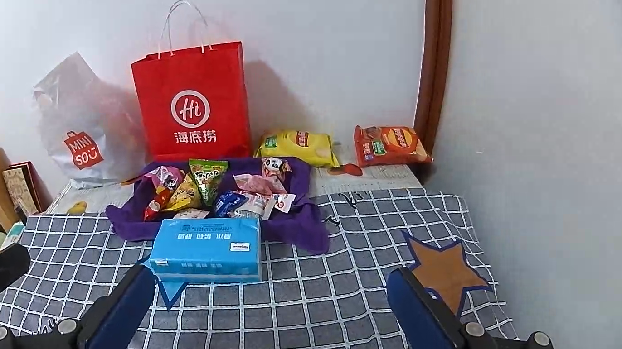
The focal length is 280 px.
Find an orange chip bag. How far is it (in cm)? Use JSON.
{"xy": [393, 143], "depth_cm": 63.2}
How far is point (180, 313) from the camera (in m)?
0.34
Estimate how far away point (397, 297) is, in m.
0.10
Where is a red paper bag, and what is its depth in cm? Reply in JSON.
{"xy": [194, 107], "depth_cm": 54.1}
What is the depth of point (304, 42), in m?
0.58
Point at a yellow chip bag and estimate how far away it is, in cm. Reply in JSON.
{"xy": [298, 145], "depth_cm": 63.2}
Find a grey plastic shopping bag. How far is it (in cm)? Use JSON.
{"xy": [80, 139], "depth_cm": 51.6}
